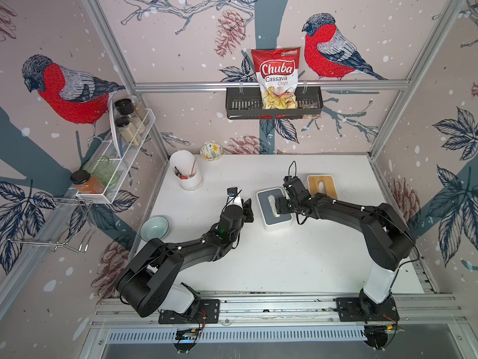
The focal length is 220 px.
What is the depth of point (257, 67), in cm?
81.4
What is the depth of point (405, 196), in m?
1.015
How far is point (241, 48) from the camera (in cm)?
86.3
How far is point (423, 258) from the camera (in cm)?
90.5
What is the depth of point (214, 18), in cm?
78.6
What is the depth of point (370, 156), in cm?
125.6
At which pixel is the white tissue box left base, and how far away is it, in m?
(277, 227), 0.928 m
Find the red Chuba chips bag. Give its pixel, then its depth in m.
(277, 68), 0.807 m
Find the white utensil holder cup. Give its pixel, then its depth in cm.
(184, 163), 101.8 cm
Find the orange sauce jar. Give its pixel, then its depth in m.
(83, 182), 0.597 m
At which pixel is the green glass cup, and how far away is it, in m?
(100, 167), 0.712 m
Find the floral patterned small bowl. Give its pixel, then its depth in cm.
(209, 151), 122.7 cm
